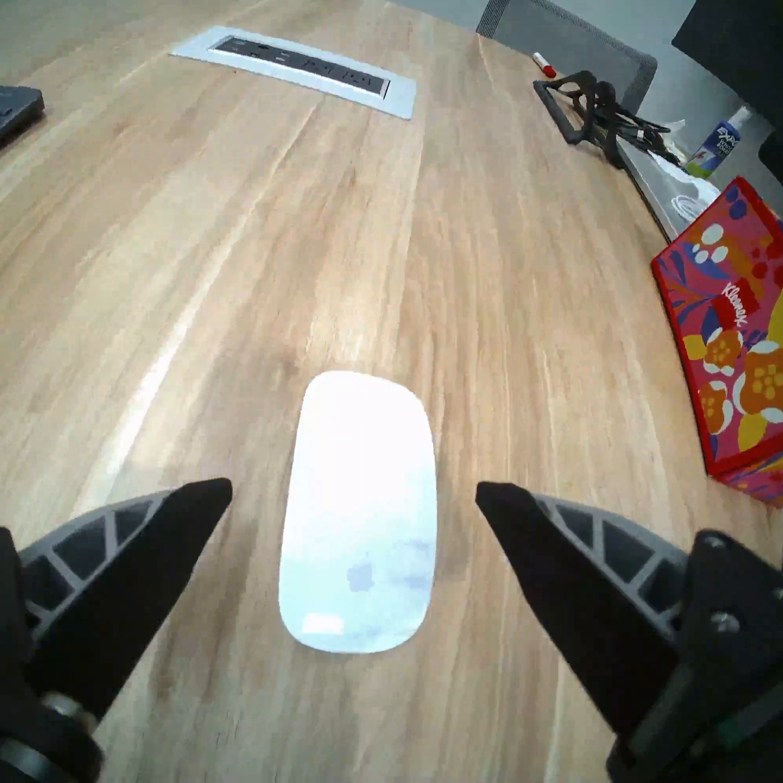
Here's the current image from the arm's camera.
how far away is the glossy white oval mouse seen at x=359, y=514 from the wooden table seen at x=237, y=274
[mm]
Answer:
137mm
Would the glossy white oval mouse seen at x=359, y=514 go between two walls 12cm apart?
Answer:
Yep
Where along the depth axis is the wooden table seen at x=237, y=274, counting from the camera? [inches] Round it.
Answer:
8in
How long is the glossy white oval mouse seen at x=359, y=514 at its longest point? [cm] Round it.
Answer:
12cm
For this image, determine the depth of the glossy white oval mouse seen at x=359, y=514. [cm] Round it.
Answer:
16cm
